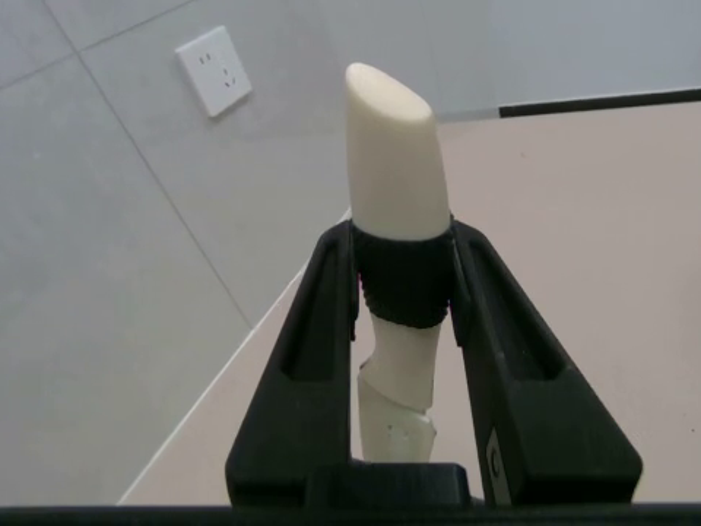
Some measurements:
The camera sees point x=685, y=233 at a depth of 60.5 cm.
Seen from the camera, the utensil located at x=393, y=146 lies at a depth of 8.9 cm.
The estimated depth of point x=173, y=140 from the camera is 58.1 cm.
